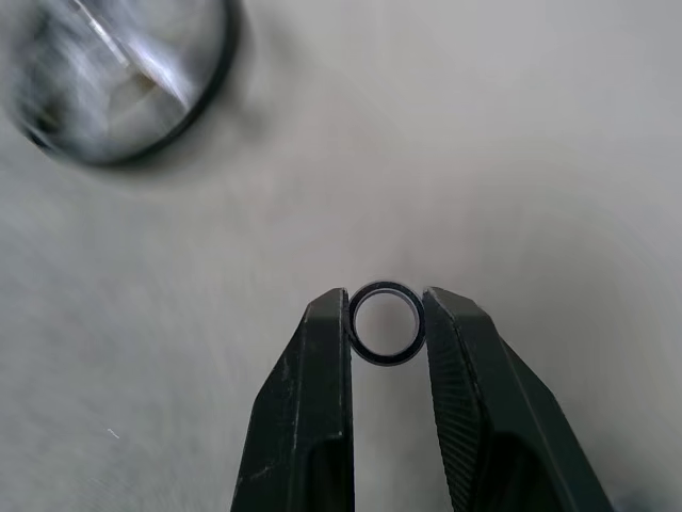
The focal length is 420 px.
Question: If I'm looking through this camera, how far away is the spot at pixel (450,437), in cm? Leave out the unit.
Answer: 7.1

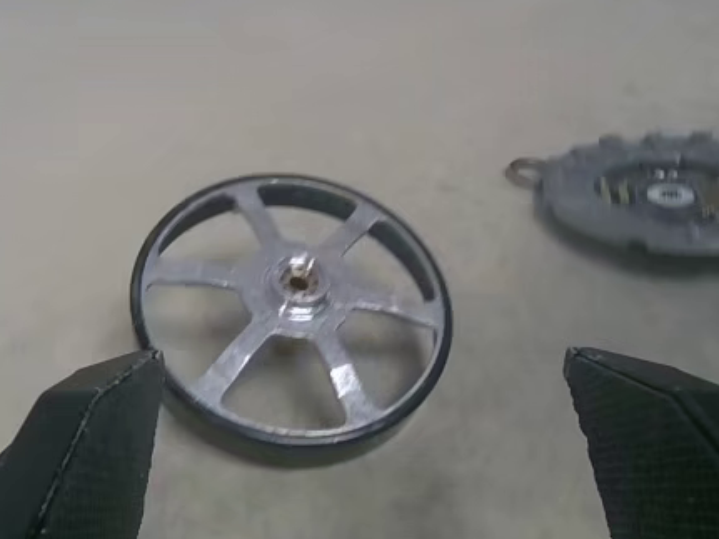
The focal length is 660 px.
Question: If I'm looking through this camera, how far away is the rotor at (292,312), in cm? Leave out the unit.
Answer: 15.2

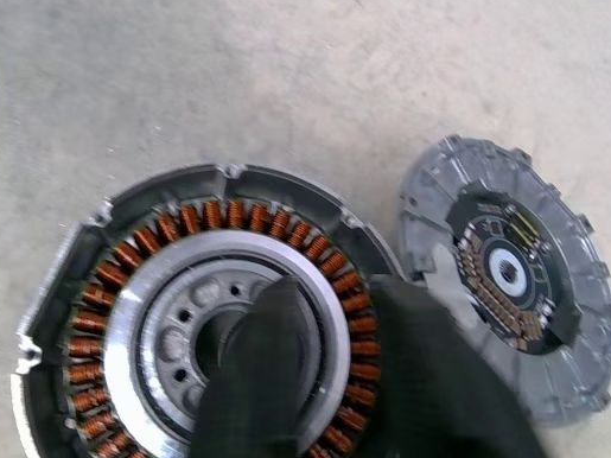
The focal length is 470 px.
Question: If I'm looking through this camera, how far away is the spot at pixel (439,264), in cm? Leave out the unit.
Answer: 11.3

